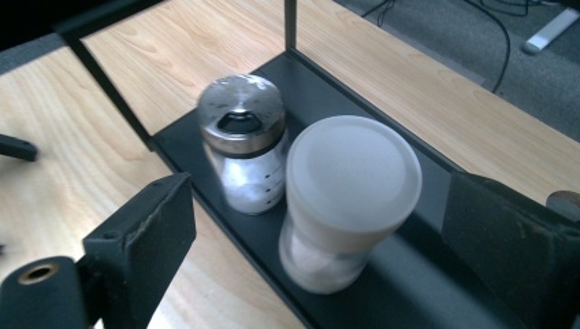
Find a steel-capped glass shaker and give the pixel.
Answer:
[244, 140]

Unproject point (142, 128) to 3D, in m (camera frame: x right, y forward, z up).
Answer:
(-0.137, 0.276, 0.034)

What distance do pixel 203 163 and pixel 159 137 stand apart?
0.188 ft

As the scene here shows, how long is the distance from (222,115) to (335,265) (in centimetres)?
11.0

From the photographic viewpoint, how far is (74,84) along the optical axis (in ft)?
1.153

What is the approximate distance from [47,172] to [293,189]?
29.7cm

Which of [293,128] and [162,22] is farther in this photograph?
[162,22]

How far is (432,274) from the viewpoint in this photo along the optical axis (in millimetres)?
233

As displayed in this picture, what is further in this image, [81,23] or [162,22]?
[162,22]

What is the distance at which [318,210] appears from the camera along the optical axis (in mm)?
113

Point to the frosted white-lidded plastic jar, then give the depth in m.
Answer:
[345, 199], 0.115 m

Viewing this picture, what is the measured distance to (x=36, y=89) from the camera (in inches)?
13.72

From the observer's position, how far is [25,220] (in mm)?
266

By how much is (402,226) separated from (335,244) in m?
0.152

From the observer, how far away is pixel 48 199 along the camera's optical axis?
0.905ft

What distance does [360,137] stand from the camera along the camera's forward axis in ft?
0.424

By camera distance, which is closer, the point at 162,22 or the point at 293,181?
the point at 293,181

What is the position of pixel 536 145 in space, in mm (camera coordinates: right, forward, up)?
(261, 312, 20)

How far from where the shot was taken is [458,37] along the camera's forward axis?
151.9cm
